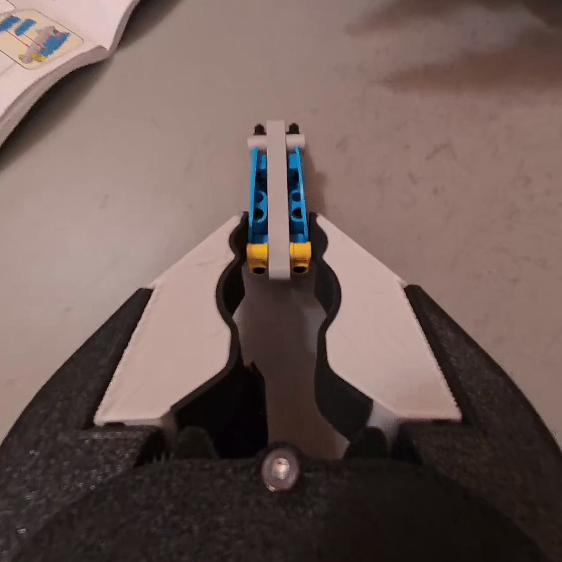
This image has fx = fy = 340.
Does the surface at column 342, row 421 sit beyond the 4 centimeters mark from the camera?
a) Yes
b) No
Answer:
a
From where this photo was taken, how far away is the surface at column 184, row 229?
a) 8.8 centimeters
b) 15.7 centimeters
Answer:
b
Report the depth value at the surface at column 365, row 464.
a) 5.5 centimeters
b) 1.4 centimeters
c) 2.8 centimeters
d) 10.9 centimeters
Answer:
a
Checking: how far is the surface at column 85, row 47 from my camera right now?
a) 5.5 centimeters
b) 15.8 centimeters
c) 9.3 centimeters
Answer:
b
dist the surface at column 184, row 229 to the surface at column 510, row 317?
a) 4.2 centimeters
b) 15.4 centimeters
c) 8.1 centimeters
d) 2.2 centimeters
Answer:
b
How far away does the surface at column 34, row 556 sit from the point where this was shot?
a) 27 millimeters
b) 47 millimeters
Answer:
b
